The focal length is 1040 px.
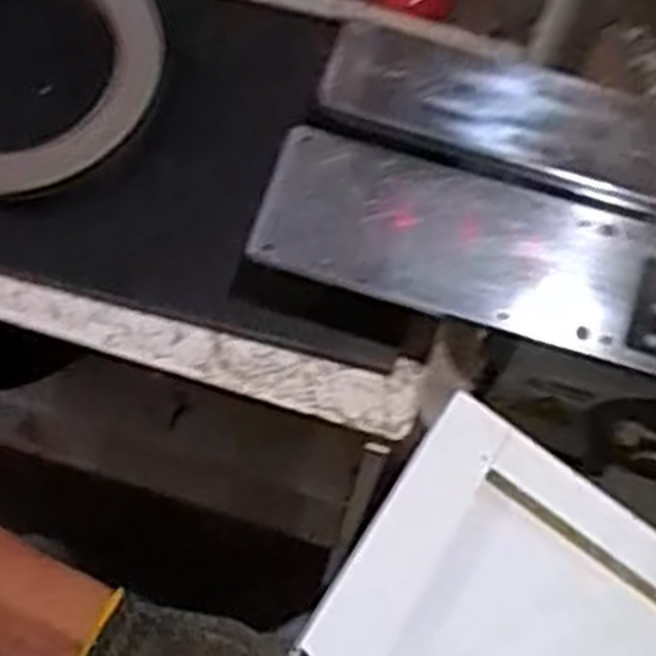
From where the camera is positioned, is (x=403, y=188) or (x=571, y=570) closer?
(x=571, y=570)

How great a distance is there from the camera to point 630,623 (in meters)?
0.652

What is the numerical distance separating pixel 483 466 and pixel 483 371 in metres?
0.234

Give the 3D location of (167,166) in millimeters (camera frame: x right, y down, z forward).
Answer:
(-152, -149, 1006)

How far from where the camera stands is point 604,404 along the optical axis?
915 mm

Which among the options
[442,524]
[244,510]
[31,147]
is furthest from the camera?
[244,510]

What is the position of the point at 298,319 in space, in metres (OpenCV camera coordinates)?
(-0.026, -0.006, 0.900)

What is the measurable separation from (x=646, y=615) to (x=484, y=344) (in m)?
0.302

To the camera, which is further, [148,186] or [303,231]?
[148,186]

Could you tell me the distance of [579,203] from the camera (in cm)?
87.7

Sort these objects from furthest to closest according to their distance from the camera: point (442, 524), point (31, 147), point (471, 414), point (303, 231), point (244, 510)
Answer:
1. point (244, 510)
2. point (31, 147)
3. point (303, 231)
4. point (471, 414)
5. point (442, 524)

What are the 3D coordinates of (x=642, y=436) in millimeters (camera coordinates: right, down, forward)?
(260, 92, 879)

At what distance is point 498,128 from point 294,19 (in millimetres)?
264

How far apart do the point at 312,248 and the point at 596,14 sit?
0.391 meters

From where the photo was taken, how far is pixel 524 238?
0.868 metres

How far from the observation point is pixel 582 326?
825 millimetres

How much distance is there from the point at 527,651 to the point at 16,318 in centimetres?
53.4

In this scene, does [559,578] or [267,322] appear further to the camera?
[267,322]

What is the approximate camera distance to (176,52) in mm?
1054

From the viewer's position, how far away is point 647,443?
2.889ft

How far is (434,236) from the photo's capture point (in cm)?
85.9

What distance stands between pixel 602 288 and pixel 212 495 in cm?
53.6

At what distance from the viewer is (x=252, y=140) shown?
1007 millimetres
